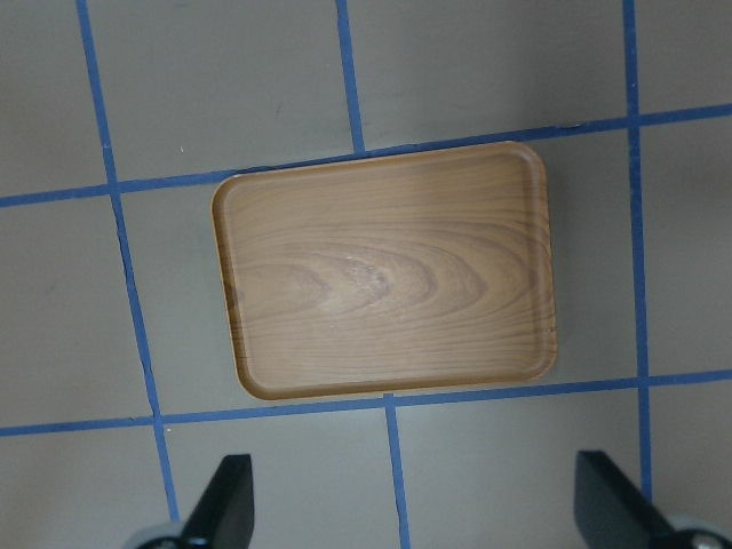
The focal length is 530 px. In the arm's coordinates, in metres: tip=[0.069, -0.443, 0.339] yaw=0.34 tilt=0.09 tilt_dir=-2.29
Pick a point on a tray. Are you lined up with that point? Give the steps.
Tray: pixel (387, 273)
Spot straight below the gripper: (409, 283)
Gap right in the image: about -0.021 m
Gap up in the image: about 0.009 m
Image right, in the arm's axes = (cos(yaw), sin(yaw)) = (cos(0.34), sin(0.34)) = (0.943, 0.333)
Image up, in the arm's axes = (-sin(yaw), cos(yaw)) = (-0.333, 0.943)
Move = gap right * image right + gap up * image up = -0.021 * (0.943, 0.333) + 0.009 * (-0.333, 0.943) = (-0.023, 0.001) m
Goal = tip + move = (0.069, -0.443) + (-0.023, 0.001) = (0.046, -0.442) m
Distance to move = sqrt((-0.023)^2 + 0.001^2) = 0.023 m
Lined up (within 0.02 m)? 0.023 >= 0.02, so no
